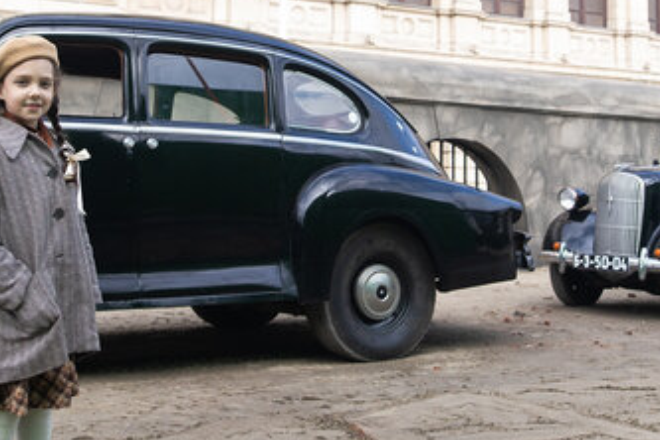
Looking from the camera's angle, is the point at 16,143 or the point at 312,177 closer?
the point at 16,143

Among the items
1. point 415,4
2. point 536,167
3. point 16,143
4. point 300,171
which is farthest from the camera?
point 415,4

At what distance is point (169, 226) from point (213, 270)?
393 mm

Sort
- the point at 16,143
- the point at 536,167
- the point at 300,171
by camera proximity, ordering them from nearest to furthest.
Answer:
the point at 16,143 < the point at 300,171 < the point at 536,167

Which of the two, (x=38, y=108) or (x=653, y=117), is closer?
(x=38, y=108)

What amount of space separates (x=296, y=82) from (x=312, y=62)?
0.20 metres

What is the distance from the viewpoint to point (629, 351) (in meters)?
7.19

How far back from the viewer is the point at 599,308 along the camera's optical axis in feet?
33.0

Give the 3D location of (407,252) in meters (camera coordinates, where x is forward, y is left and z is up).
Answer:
(6.52, -0.51, -0.21)

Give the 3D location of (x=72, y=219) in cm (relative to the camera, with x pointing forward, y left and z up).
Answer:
(314, 85, 0)

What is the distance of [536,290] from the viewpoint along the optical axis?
39.1ft

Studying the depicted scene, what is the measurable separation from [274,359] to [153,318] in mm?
2403

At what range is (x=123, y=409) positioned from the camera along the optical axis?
4928mm

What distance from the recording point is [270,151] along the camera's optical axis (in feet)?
19.5

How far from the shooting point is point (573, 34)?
2294 centimetres

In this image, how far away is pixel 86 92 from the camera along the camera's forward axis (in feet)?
17.8

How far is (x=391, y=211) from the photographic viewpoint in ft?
20.7

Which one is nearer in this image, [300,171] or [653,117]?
[300,171]

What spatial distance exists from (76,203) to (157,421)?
1811mm

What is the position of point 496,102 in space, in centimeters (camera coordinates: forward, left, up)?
(1280, -218, 157)

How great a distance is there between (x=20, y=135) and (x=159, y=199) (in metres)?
2.52

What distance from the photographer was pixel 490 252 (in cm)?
679

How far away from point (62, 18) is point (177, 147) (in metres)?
1.00
